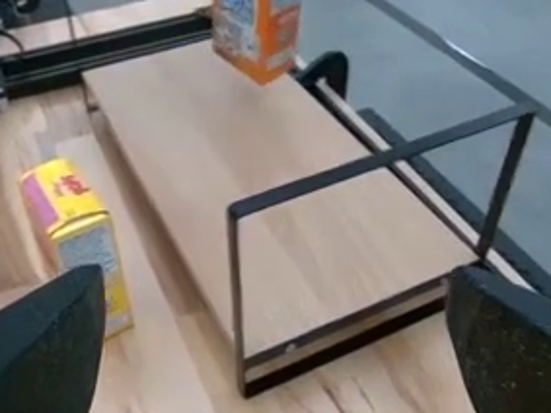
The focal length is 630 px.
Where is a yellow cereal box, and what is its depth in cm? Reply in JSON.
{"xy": [69, 215], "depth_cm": 40.7}
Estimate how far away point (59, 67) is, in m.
0.752
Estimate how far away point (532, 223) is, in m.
1.710
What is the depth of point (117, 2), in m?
2.839
